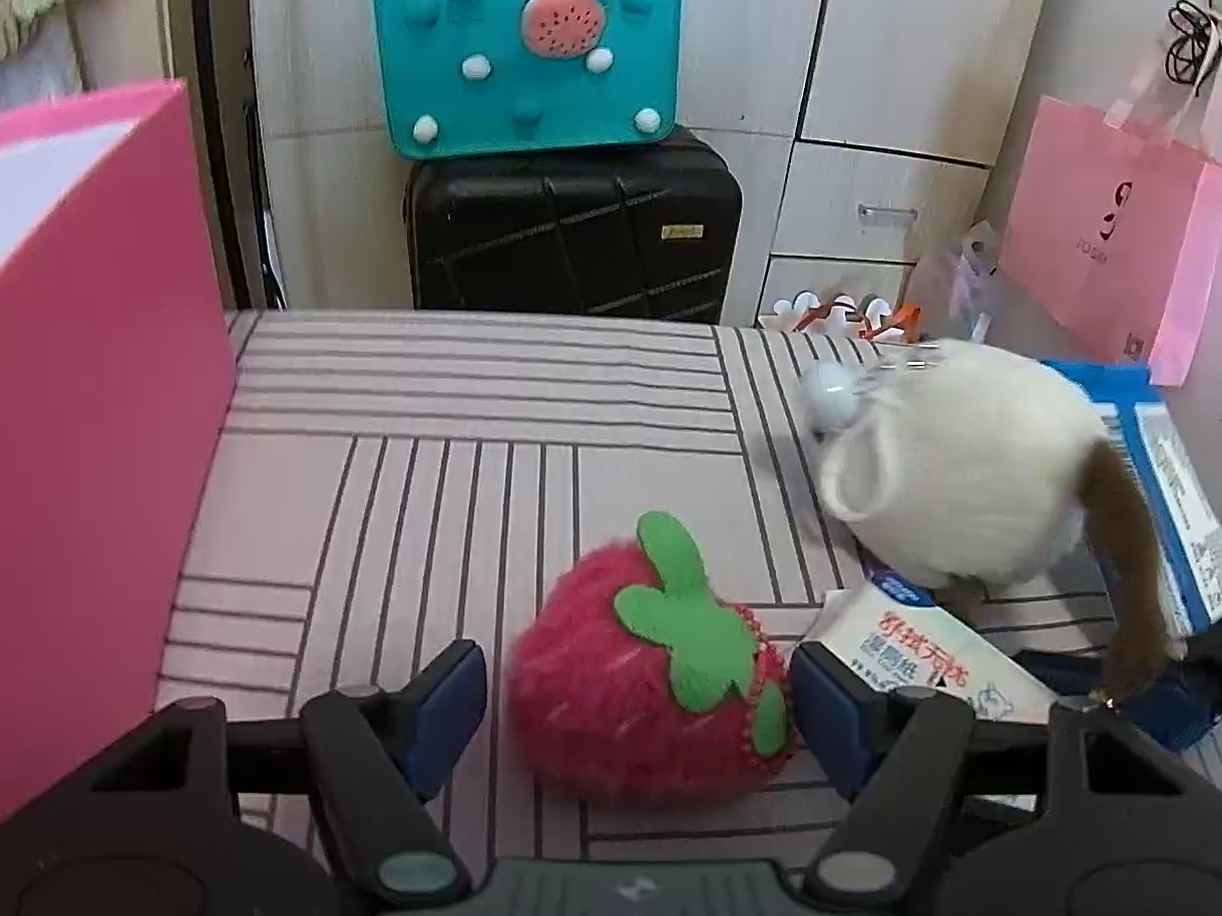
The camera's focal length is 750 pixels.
In a NumPy image array indexed as img[row, col] with row 0 at the top, is the row index of the teal felt tote larger than that of the fuzzy red strawberry plush?
No

For a person standing where the camera is and facing the same way, which hand, left or right, is farther from the pink paper bag located at 1115,227?
Left

